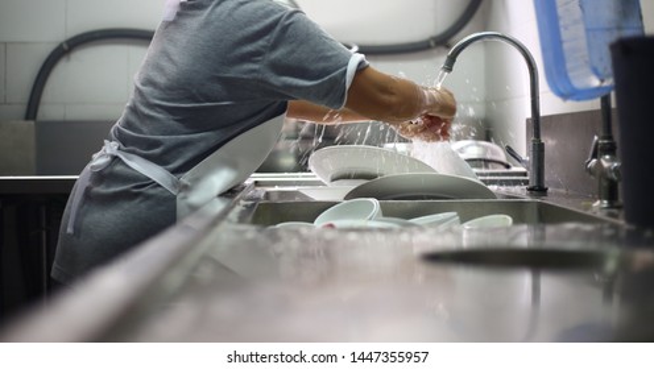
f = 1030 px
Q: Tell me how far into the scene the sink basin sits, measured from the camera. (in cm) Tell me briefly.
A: The depth is 172 centimeters.
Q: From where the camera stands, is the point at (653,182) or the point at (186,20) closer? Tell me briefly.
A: The point at (653,182) is closest.
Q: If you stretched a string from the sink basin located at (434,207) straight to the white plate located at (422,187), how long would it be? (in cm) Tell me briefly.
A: Just about 5 centimeters.
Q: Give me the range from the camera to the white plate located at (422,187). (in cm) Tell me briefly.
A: That's 176 centimeters.
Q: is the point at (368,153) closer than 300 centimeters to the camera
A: Yes
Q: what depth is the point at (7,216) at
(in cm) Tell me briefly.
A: 250 centimeters.
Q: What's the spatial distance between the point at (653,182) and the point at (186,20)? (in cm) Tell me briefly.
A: Looks like 82 centimeters.
